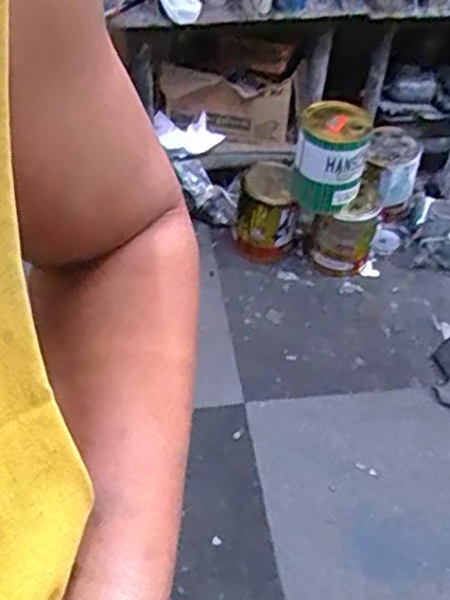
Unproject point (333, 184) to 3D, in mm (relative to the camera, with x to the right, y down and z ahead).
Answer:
(258, -272, 1694)

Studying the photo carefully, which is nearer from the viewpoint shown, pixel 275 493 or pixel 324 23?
pixel 275 493

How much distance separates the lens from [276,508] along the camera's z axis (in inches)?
54.85

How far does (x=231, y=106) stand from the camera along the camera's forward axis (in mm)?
1947

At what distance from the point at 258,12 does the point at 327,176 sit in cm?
39.8

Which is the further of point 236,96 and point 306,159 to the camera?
point 236,96

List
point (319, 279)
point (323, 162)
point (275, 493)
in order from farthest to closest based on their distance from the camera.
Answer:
point (319, 279)
point (323, 162)
point (275, 493)

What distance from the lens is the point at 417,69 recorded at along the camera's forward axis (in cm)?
195.0

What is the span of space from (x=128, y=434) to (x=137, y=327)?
5.6 centimetres

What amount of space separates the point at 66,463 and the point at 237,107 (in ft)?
5.825

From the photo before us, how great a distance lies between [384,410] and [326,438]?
6.66 inches

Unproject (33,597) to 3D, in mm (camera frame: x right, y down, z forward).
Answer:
(-71, 110, 256)

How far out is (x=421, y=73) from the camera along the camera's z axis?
1950 mm

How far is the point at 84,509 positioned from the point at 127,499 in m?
0.023

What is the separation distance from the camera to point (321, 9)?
166.3 cm

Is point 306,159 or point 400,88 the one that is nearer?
point 306,159

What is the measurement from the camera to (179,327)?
351 mm

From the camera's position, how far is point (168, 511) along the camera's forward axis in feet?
0.986

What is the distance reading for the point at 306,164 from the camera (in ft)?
5.511

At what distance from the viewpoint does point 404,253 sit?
2.003m

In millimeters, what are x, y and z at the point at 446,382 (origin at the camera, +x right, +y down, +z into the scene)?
(516, 192, 1645)

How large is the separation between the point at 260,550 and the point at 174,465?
1.092 metres

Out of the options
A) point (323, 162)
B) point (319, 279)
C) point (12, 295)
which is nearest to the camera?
point (12, 295)
